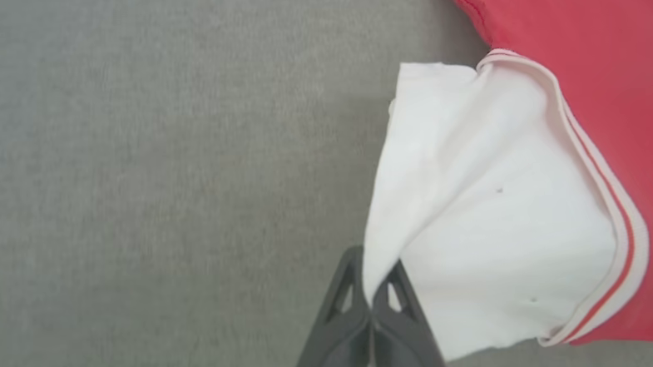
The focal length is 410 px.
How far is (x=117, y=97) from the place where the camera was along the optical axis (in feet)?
0.837

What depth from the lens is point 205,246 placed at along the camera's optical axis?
0.710ft

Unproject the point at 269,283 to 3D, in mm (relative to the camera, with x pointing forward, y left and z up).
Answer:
(208, 28, -50)

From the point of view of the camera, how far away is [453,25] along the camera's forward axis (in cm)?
27.5

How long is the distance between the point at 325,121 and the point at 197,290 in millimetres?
114

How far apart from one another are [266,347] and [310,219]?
6.6 cm

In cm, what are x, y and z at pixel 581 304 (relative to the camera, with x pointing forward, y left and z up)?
(12.9, -8.7, -4.2)

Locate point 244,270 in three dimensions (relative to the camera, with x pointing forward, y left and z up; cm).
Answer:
(21.1, 4.1, -4.4)

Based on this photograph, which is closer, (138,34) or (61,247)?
(61,247)

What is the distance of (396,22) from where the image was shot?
276 millimetres

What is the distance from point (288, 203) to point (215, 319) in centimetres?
6.7

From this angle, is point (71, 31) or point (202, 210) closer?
point (202, 210)

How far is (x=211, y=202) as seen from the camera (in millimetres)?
225

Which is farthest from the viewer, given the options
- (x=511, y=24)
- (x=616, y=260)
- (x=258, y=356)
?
(x=511, y=24)

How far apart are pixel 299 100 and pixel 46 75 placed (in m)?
0.155

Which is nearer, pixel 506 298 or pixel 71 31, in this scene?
pixel 506 298

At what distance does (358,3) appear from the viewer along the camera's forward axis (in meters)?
0.285

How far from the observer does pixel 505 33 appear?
0.233 meters

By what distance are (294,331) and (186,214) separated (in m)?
0.083

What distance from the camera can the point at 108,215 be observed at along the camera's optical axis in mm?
226

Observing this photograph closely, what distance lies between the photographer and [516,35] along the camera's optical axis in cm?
23.6

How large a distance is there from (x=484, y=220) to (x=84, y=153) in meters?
0.219

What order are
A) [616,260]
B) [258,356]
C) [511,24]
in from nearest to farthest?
1. [616,260]
2. [258,356]
3. [511,24]
